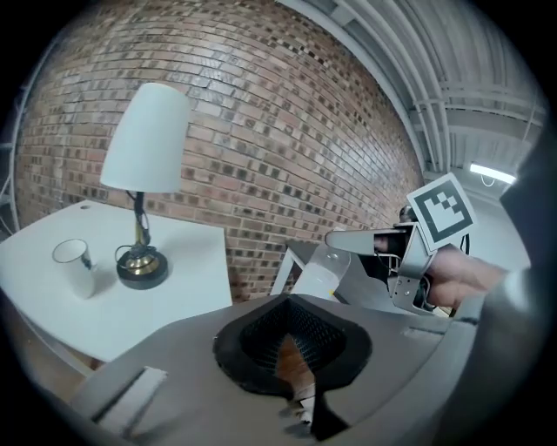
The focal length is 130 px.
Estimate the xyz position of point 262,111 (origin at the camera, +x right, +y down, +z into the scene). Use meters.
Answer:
(-0.094, -0.545, 0.517)

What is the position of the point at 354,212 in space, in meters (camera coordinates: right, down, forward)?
(0.622, -0.099, 1.037)

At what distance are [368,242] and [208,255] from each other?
44.0 centimetres

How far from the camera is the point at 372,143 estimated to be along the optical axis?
873 mm

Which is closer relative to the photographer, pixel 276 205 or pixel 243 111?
pixel 243 111

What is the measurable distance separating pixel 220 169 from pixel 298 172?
415 millimetres

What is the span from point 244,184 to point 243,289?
0.695 meters

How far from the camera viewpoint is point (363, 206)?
1070 mm

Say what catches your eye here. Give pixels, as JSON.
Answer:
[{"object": "white-shaded lamp", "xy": [145, 140]}, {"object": "white cup", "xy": [75, 266]}, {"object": "white-capped clear bottle", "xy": [318, 277]}]

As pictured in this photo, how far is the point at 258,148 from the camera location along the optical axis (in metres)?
0.582

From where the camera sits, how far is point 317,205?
84.4cm

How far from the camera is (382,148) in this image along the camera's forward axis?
3.094 feet

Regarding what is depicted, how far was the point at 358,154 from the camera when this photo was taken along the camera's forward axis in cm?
84.6

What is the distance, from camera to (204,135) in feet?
1.523

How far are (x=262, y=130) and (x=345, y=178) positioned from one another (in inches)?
25.37

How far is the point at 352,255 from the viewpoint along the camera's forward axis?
97.3 cm

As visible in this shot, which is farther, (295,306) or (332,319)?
(295,306)

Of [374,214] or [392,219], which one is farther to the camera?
[392,219]
